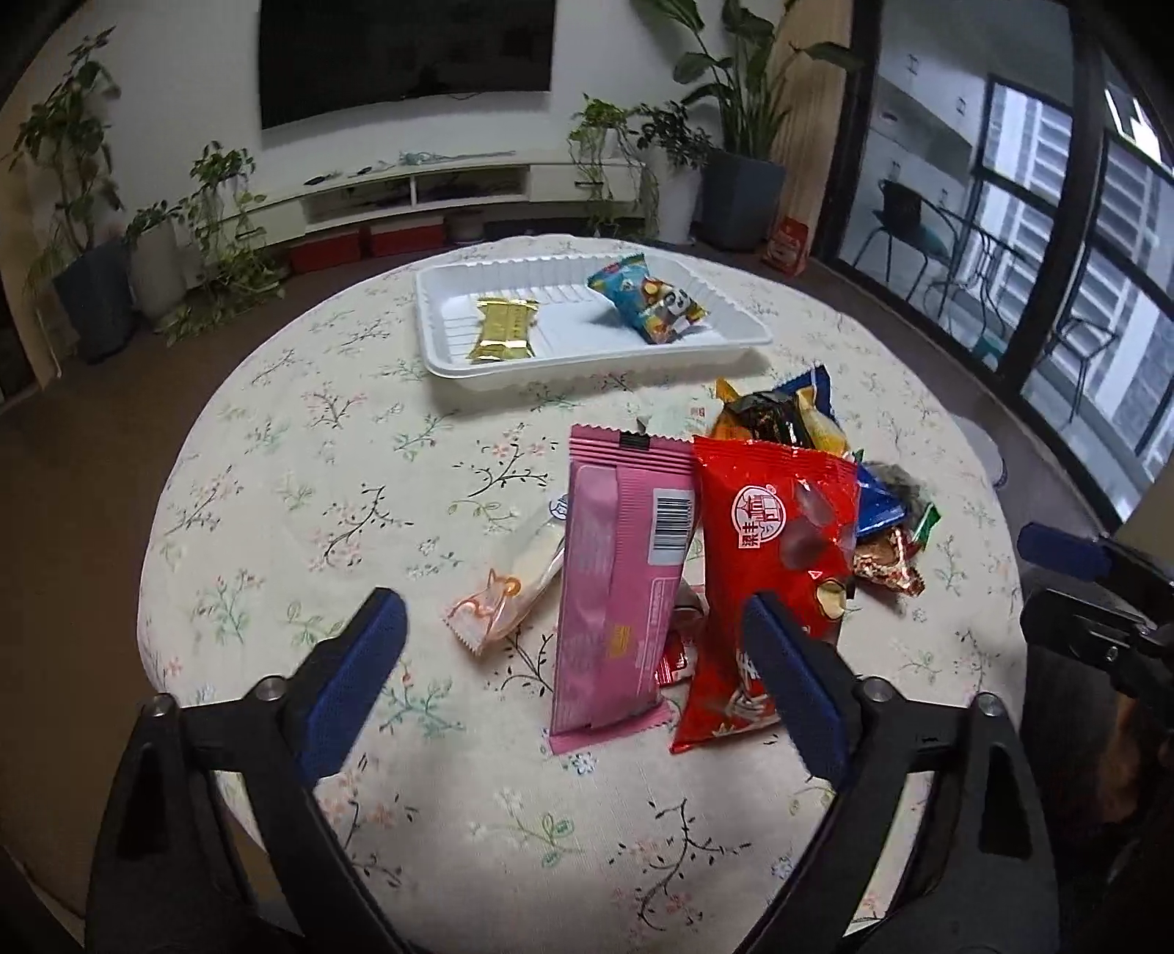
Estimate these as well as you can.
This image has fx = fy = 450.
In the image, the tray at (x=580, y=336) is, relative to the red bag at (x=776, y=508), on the left.
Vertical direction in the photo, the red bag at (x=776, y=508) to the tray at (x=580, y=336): up.
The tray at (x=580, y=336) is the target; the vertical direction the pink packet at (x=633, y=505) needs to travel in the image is up.
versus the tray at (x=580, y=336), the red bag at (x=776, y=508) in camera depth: closer
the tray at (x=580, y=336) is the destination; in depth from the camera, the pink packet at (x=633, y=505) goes farther
